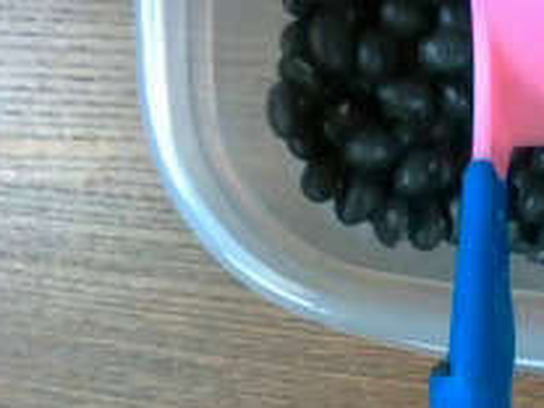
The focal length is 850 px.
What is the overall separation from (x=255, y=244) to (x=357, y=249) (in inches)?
1.31

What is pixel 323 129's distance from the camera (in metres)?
0.162

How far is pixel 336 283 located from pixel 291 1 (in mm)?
57

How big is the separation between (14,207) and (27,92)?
0.029 meters

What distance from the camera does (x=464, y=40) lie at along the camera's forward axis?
15.7cm

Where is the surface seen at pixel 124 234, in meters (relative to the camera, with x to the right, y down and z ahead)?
(-0.034, 0.008, 0.225)

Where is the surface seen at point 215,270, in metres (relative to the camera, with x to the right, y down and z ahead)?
(-0.012, 0.017, 0.217)

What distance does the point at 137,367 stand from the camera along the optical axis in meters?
0.224

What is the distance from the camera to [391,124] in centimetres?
16.2

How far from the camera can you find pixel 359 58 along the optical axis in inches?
6.32

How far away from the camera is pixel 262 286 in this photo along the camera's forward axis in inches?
5.31

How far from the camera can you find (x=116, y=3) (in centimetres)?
22.4

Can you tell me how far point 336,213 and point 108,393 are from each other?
96 mm

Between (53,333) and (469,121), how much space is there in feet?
0.412

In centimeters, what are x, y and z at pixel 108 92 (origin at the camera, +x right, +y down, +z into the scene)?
(-3.7, -2.6, 22.5)

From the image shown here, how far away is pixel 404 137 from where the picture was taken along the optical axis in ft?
0.527

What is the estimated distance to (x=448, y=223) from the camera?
0.159 metres
